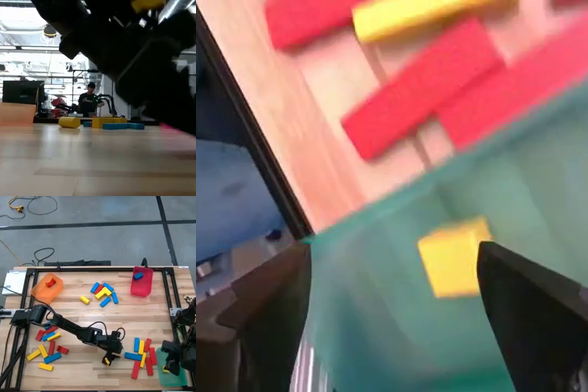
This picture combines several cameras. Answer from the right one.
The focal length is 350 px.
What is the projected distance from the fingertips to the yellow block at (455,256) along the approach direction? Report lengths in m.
~0.08 meters

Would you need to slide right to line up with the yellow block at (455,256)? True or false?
True

